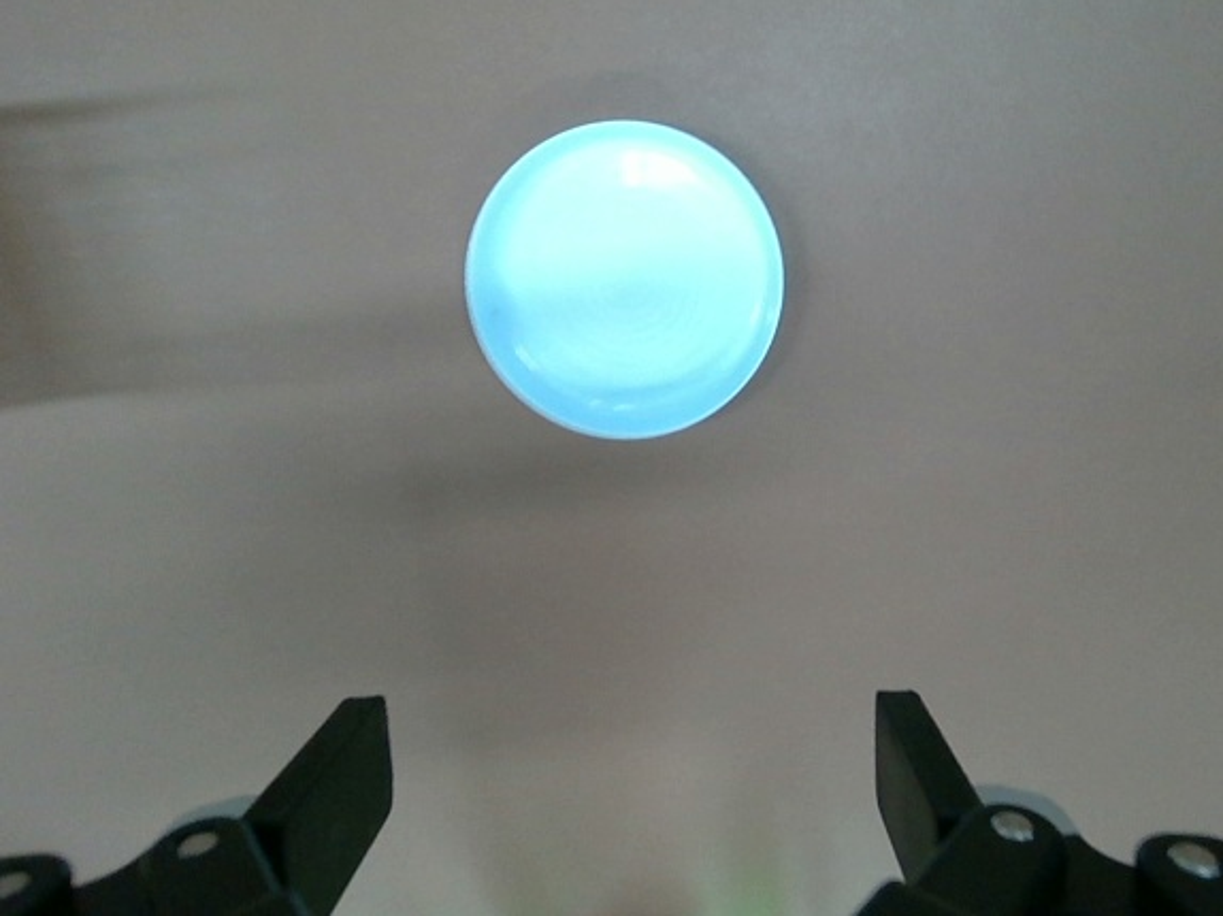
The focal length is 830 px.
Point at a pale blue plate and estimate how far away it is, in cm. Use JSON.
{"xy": [623, 267], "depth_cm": 50.1}
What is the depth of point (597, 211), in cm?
49.2
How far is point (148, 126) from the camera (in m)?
0.48
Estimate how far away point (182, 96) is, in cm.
47.6
